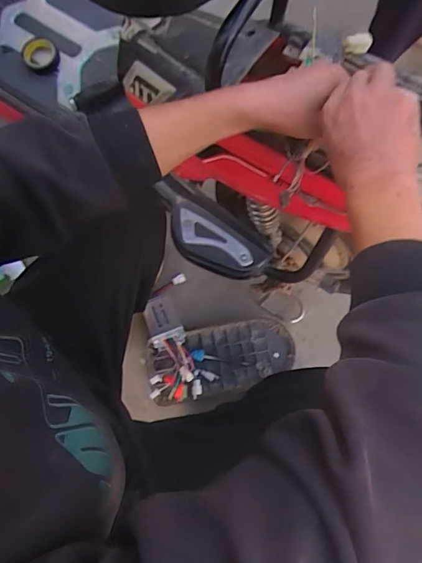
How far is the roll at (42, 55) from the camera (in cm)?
77.0
